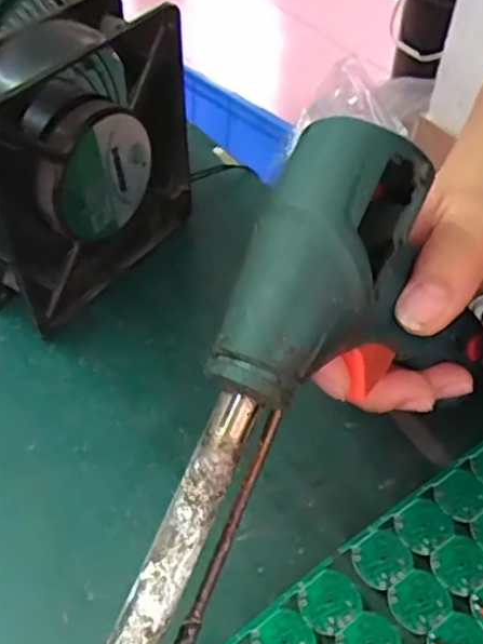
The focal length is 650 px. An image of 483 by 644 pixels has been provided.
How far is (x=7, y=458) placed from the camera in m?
0.268

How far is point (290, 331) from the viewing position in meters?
0.174

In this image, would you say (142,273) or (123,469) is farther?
(142,273)

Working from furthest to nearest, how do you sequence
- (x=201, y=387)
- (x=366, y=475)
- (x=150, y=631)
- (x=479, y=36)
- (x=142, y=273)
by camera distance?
(x=479, y=36) > (x=142, y=273) > (x=201, y=387) > (x=366, y=475) > (x=150, y=631)

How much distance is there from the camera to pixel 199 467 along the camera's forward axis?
17.5 centimetres

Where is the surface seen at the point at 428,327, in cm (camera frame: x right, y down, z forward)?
(5.9, 0.2, 20.7)

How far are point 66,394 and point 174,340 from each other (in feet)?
0.191

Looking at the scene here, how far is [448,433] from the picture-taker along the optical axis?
276mm

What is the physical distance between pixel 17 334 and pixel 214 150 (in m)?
0.188

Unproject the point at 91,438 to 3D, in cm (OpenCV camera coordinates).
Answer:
(-6.4, 4.9, 27.3)

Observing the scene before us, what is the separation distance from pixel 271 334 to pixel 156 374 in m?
0.135

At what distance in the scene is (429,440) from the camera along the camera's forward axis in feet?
0.903

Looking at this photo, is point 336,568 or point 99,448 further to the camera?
point 99,448

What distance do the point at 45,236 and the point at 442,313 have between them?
0.192 m

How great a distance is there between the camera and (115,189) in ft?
0.996

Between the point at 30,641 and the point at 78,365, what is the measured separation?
0.120 meters

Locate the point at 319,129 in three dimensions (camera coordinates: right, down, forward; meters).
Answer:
(0.023, -0.057, 0.193)

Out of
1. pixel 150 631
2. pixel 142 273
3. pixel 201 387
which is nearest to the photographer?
pixel 150 631

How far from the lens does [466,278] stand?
21.0 centimetres

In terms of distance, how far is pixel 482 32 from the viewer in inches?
62.43

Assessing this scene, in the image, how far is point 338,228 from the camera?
7.01 inches

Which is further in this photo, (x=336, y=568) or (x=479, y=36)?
(x=479, y=36)

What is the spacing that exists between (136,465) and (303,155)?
14.6 cm
